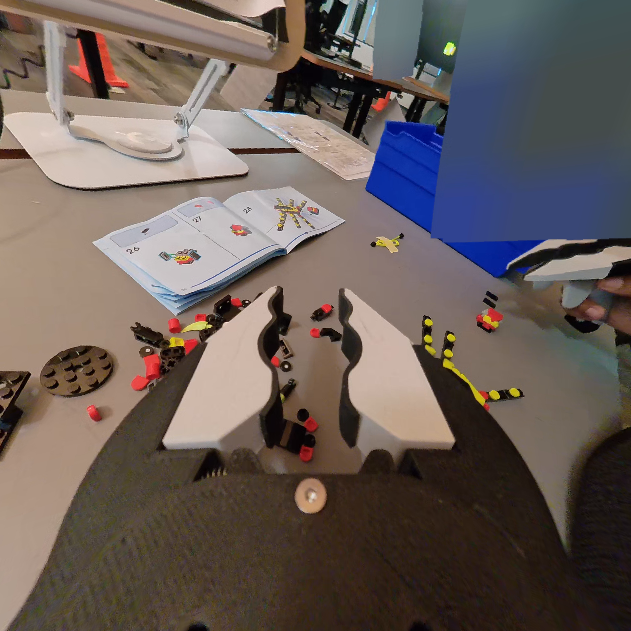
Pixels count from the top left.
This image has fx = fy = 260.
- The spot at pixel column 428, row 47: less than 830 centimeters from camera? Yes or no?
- Yes.
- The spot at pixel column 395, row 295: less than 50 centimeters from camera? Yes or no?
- Yes.
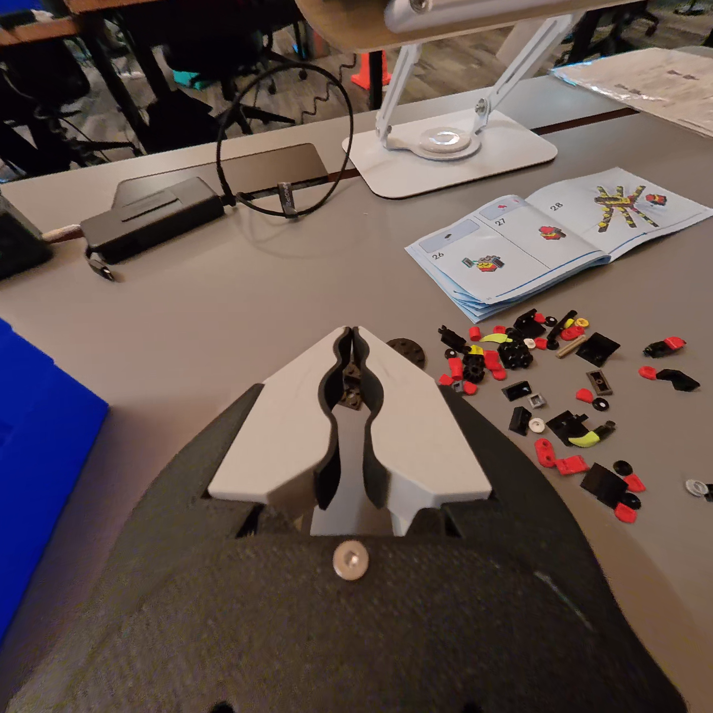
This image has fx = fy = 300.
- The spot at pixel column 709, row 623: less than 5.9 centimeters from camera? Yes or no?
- No.
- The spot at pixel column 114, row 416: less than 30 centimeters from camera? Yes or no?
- Yes.
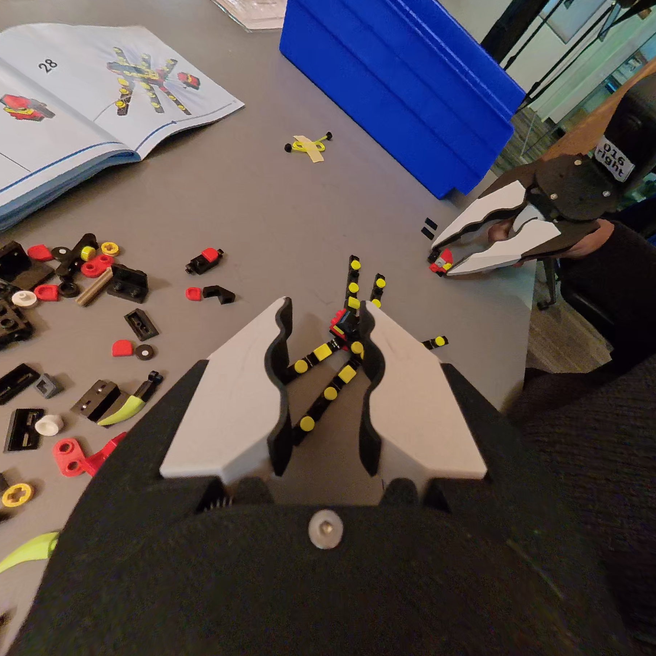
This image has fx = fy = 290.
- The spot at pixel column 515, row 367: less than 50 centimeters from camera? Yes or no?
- Yes.
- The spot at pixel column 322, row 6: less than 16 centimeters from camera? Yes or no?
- No.
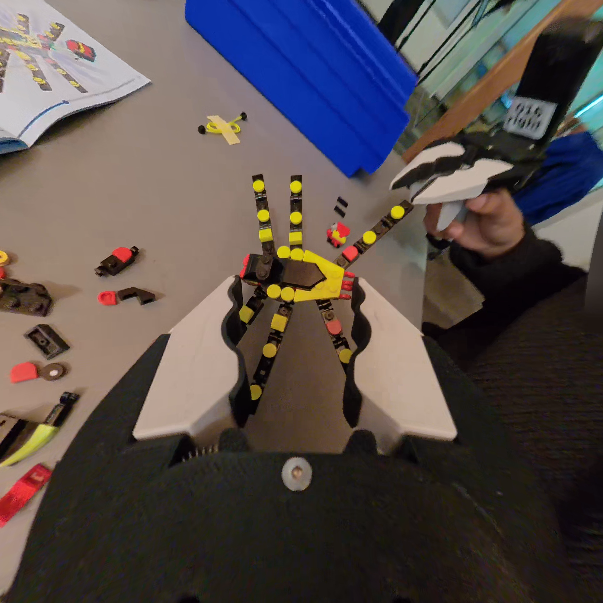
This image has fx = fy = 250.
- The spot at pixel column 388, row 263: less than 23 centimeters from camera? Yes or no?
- No.
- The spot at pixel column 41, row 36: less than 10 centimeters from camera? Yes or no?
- No.
